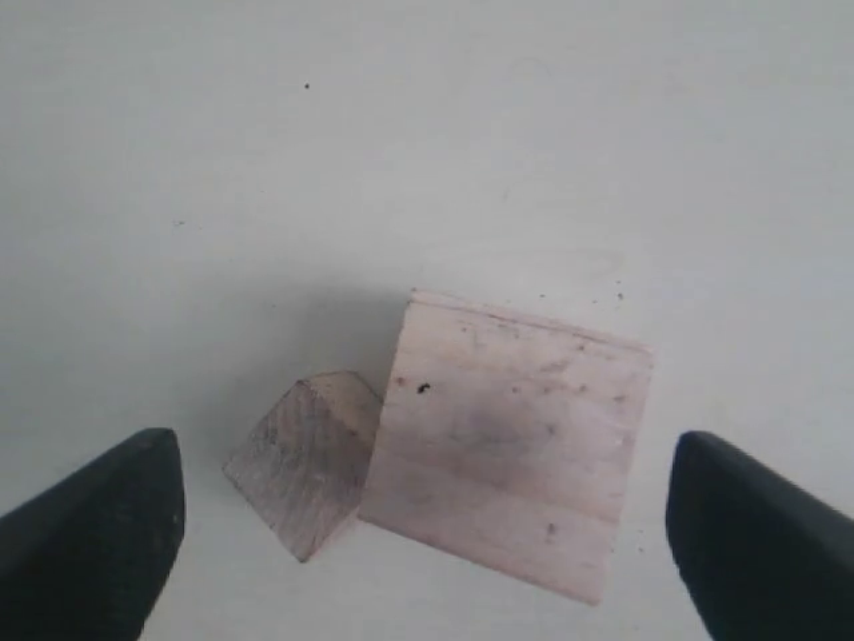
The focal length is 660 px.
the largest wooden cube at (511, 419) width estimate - 6.0 centimetres
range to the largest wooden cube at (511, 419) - 15.6 centimetres
